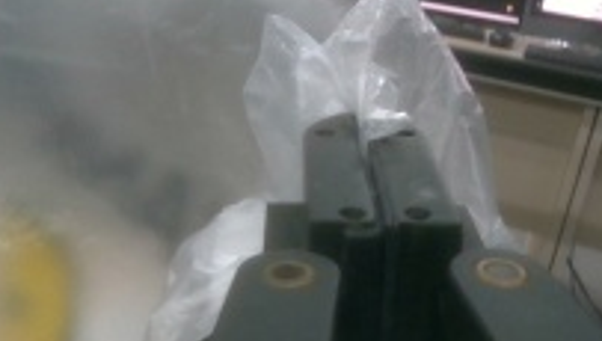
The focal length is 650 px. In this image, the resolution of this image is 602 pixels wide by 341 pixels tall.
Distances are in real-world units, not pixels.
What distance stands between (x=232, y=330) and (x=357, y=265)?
0.074ft

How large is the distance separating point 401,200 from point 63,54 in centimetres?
11.0

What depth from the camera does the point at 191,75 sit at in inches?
6.23

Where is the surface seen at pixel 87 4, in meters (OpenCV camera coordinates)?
(-0.053, -0.042, 0.159)

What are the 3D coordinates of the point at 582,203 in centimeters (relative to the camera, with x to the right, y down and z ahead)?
(66.7, 7.6, 153.1)

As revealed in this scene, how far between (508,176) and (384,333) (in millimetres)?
1603

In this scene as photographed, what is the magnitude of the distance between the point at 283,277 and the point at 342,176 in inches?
0.84

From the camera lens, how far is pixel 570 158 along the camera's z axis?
152.4 cm

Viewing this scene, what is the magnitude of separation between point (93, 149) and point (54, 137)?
1.0cm

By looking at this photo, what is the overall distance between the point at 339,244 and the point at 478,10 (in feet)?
6.156

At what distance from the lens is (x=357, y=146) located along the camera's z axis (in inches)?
3.83

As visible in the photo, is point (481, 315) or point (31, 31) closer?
point (481, 315)

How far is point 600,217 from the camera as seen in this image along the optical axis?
1.521 metres

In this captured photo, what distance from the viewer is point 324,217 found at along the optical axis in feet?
0.263

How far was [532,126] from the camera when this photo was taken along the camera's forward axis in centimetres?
153.4

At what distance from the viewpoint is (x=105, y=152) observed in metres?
0.161

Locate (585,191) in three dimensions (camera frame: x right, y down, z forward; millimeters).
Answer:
(670, 47, 1519)

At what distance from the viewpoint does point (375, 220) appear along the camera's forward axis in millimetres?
82

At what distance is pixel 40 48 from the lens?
159mm
